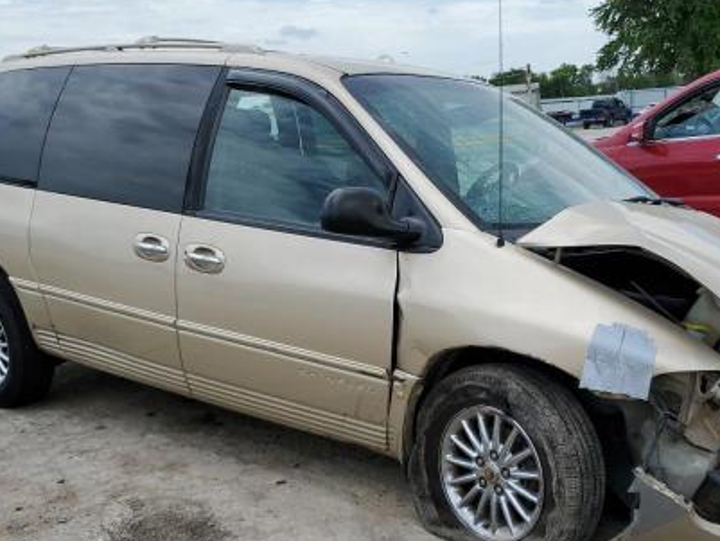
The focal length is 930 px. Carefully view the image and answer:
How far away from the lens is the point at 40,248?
4.68 meters

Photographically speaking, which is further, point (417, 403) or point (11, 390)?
point (11, 390)

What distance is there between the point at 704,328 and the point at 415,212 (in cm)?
109

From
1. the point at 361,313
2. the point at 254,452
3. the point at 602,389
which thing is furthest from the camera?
the point at 254,452

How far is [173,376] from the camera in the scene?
4252 millimetres

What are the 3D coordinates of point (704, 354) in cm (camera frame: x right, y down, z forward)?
(107, 26, 283)

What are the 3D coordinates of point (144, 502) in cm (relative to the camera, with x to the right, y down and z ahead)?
(-90, 97, 390)

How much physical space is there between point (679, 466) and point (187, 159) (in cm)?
241

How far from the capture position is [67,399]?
17.4 feet

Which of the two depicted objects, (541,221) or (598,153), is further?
(598,153)

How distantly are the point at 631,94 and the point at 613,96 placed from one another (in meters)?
2.54

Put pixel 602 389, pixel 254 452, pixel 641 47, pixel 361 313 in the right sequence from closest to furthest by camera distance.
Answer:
pixel 602 389 < pixel 361 313 < pixel 254 452 < pixel 641 47

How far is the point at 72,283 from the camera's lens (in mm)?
4534

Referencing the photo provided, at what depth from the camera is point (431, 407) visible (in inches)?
132

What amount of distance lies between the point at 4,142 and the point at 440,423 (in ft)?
9.82

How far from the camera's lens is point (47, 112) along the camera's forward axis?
15.9 ft

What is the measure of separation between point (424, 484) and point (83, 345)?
2.04m

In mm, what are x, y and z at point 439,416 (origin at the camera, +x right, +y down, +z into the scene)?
(285, 525, 3325)

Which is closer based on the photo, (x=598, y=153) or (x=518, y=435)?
(x=518, y=435)

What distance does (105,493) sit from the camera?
4.00m

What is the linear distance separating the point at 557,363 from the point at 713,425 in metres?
0.53

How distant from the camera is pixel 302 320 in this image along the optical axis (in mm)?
3639

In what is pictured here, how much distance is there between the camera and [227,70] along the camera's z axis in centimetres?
412
